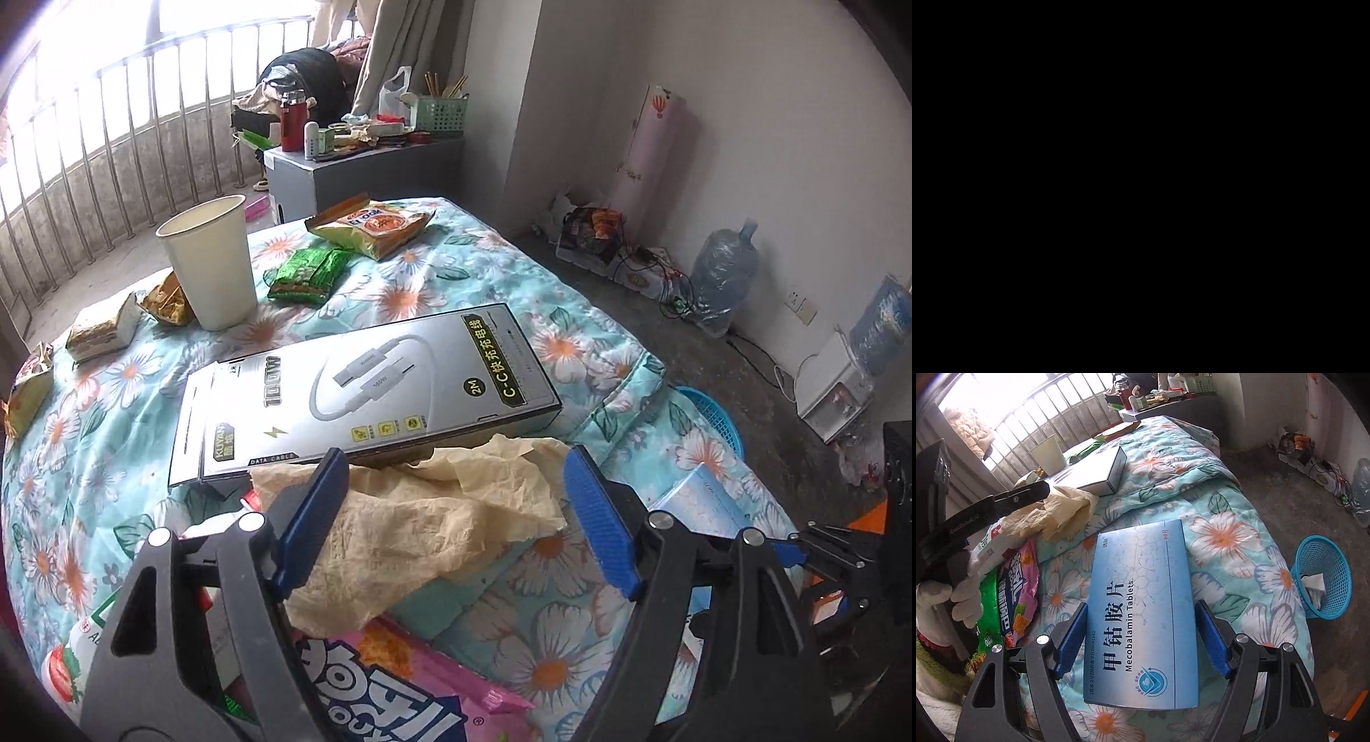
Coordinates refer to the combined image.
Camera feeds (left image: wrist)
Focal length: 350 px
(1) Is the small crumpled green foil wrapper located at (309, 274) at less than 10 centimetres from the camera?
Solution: nope
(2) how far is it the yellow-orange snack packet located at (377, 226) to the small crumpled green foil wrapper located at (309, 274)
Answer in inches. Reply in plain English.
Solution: The distance of the yellow-orange snack packet located at (377, 226) from the small crumpled green foil wrapper located at (309, 274) is about 3.6 inches.
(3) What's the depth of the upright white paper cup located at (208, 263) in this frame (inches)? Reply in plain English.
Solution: The upright white paper cup located at (208, 263) appears at a camera distance of 7.2 inches.
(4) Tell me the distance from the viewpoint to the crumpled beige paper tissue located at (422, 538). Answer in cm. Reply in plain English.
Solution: The estimated depth of the crumpled beige paper tissue located at (422, 538) from the camera is 11.7 centimetres.
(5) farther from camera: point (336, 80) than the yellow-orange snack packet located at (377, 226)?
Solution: yep
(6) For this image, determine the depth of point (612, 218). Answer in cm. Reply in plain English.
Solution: In this image, the depth of point (612, 218) is roughly 114.3 centimetres.
